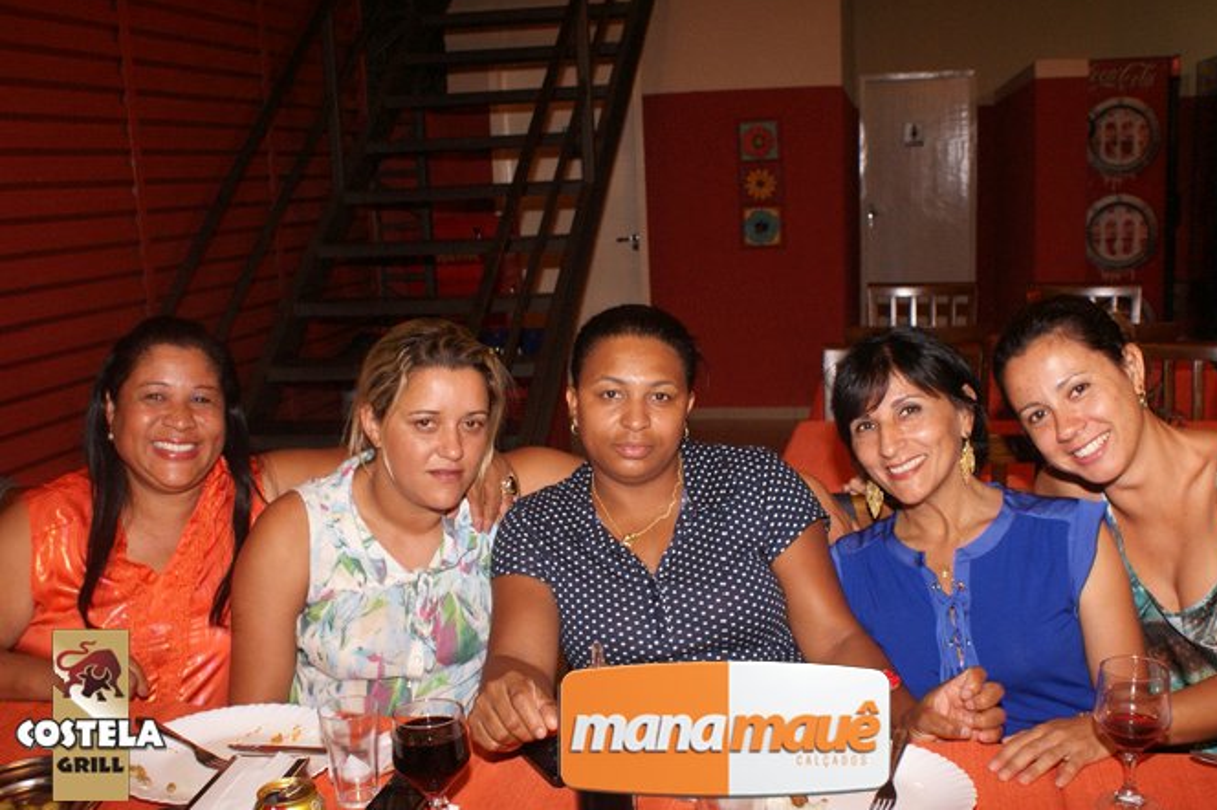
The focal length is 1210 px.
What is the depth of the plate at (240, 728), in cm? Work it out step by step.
Edges: (129, 767), (326, 757)
Actual size ≈ 22.3 cm
Size in pixels = √((326 − 129)² + (767 − 757)²) = 197 px
Distance from the camera = focal length × actual size / size in pixels = 1210 × 22.3 / 197 = 137.0 cm
